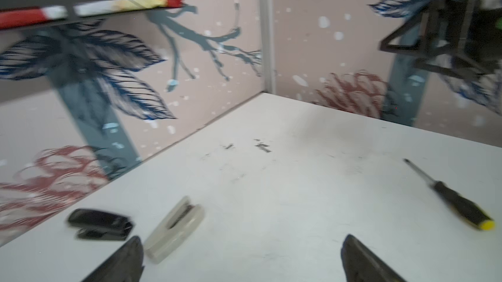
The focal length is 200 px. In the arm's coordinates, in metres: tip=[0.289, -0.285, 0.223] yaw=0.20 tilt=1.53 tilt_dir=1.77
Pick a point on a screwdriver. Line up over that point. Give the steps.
Screwdriver: at (463, 206)
Going straight down, the gripper lands: below the picture
Error right in the picture: about 0.323 m
Error up in the picture: about 0.152 m
Picture right, in the arm's axes = (cos(yaw), sin(yaw)) = (cos(0.20), sin(0.20)) = (0.980, 0.199)
Picture up, in the arm's axes = (-sin(yaw), cos(yaw)) = (-0.199, 0.980)
Move = error right * picture right + error up * picture up = 0.323 * (0.980, 0.199) + 0.152 * (-0.199, 0.980) = (0.286, 0.213) m
Goal = tip + move = (0.289, -0.285) + (0.286, 0.213) = (0.575, -0.072) m
Distance to move = sqrt(0.286^2 + 0.213^2) = 0.357 m
Already lined up (within 0.02 m)? 0.357 >= 0.02, so no
